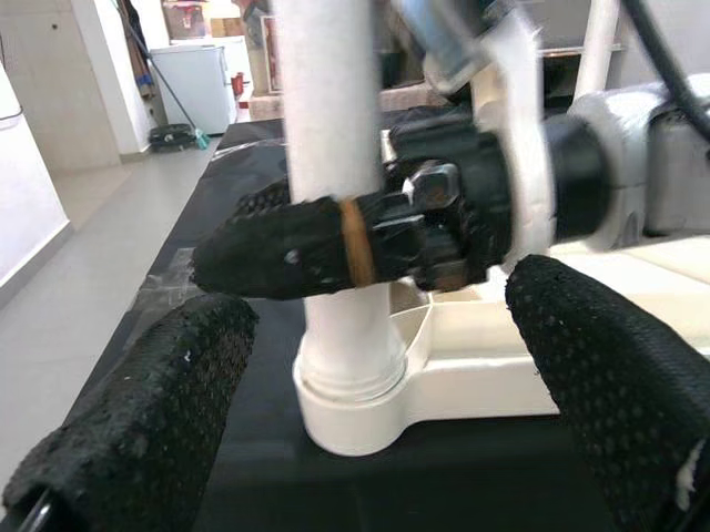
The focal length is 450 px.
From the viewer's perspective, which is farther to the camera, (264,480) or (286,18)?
(264,480)

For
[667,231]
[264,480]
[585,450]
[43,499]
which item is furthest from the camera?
[264,480]

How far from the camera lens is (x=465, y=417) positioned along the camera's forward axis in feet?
0.758

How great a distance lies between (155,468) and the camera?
6.0cm

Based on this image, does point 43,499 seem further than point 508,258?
No

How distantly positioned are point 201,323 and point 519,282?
6.4 centimetres

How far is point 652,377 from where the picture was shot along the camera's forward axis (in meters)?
0.062

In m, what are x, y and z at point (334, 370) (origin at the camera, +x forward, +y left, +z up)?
(0.207, 0.011, -0.049)

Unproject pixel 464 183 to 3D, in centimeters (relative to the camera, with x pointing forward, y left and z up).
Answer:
(13.7, -3.2, 2.5)

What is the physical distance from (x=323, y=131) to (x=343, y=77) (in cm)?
1.8

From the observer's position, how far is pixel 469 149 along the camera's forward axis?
0.141m

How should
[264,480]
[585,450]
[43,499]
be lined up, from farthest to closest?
[264,480] → [585,450] → [43,499]

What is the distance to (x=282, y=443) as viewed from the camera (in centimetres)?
21.5

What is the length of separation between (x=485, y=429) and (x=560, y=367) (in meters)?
0.160

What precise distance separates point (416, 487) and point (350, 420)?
43mm

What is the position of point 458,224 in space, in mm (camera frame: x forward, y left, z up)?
(138, -31, 12)

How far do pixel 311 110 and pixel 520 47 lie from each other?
0.221ft

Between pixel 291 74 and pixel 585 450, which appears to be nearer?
pixel 585 450

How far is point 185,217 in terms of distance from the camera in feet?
1.570

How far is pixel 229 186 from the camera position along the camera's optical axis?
0.547 m

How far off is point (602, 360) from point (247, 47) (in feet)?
3.711

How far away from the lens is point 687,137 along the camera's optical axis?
131 millimetres

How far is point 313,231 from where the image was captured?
13.8cm
